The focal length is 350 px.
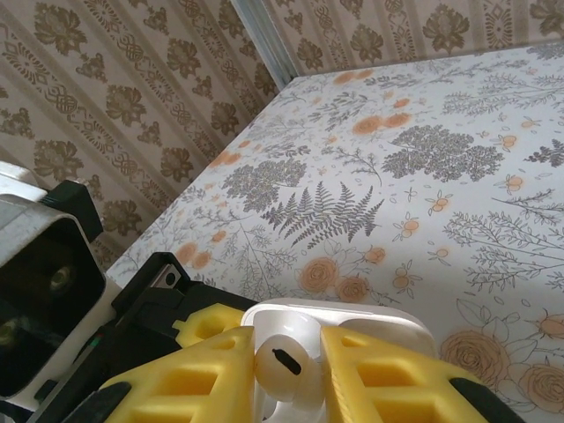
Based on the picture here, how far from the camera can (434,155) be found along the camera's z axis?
37.1cm

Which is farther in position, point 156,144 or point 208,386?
point 156,144

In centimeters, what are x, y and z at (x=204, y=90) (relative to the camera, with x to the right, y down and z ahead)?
(-15.8, -23.9, 67.9)

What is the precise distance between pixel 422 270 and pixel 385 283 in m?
0.032

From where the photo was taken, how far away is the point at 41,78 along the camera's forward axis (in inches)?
19.94

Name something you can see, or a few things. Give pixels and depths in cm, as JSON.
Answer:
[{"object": "wireless bluetooth earbuds", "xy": [289, 363], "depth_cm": 8.5}]

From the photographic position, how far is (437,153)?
37.1 cm

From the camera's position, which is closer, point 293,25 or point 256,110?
point 293,25

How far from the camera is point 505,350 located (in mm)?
219

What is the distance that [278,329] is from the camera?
0.110 m

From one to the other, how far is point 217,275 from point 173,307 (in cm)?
27.7

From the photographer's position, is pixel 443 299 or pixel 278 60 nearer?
pixel 443 299

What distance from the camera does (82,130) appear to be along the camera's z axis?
21.81 inches

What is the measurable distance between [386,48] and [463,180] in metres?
0.369

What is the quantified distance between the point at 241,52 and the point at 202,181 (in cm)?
30.8

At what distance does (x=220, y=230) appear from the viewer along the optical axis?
468 mm

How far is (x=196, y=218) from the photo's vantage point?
52.4cm

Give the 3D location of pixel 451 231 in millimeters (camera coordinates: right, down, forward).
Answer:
(145, 17, 298)
